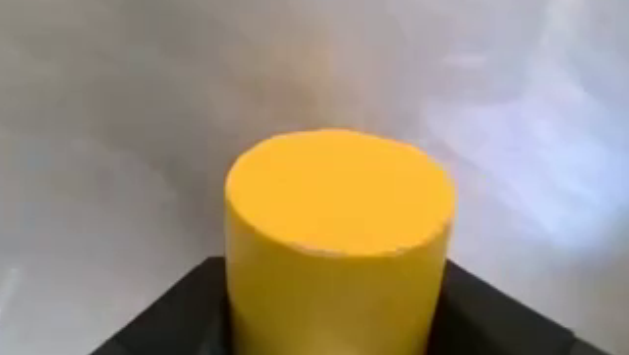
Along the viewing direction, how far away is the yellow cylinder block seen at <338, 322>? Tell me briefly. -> Measured from the camera, the yellow cylinder block seen at <338, 322> is 77 mm away.
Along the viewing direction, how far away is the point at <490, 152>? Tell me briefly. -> Measured from the camera, the point at <490, 152> is 119 mm away.
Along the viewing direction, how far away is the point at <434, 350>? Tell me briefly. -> Measured from the camera, the point at <434, 350> is 96 mm away.
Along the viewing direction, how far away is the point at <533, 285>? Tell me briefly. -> Measured from the camera, the point at <533, 285> is 137 mm away.
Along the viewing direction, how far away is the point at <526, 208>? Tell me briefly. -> Measured from the camera, the point at <526, 208> is 127 mm away.
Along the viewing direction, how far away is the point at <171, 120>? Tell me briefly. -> Measured from the camera, the point at <171, 120> is 107 mm away.
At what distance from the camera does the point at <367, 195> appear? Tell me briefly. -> The range from the camera to the point at <367, 195> is 83 mm.
